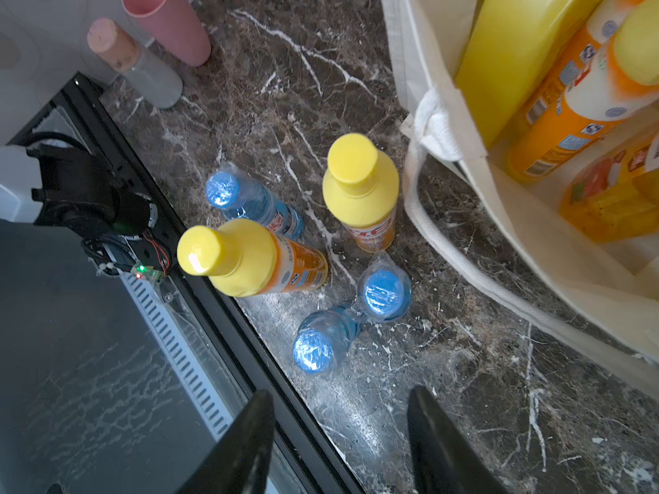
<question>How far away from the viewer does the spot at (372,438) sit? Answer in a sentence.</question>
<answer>It's roughly 353 mm from the lens.</answer>
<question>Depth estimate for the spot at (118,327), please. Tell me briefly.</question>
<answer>444 mm.</answer>
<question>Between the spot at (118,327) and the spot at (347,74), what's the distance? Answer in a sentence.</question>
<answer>I get 510 mm.</answer>
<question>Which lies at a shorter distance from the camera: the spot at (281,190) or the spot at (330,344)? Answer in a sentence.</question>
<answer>I'd say the spot at (330,344).</answer>
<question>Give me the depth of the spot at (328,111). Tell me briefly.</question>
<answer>420 mm, roughly.</answer>
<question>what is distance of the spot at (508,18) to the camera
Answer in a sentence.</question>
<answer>Its depth is about 197 mm.</answer>
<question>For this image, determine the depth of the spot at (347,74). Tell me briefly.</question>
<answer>About 421 mm from the camera.</answer>
